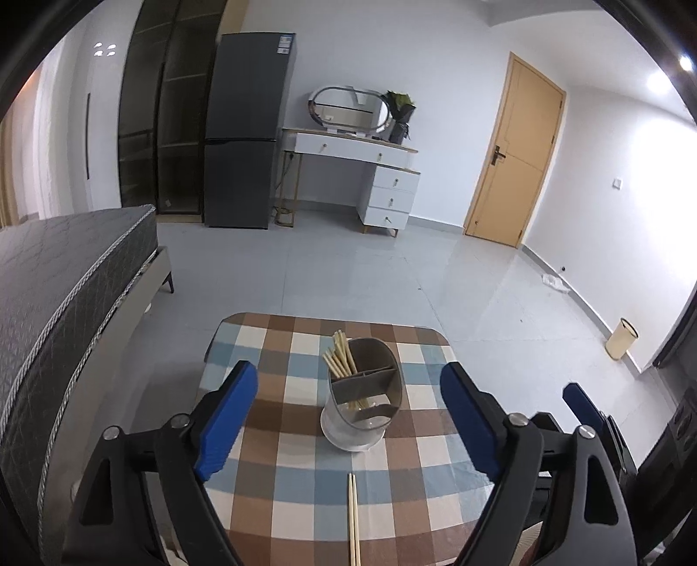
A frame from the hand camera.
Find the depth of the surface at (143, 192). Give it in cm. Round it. 152 centimeters.
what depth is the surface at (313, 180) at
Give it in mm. 2175 millimeters.
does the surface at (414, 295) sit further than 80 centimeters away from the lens Yes.
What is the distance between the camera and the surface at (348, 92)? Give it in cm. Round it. 168 centimeters.
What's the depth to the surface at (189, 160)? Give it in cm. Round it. 148 centimeters.
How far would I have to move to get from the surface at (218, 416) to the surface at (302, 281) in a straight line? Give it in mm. 1366 millimeters.
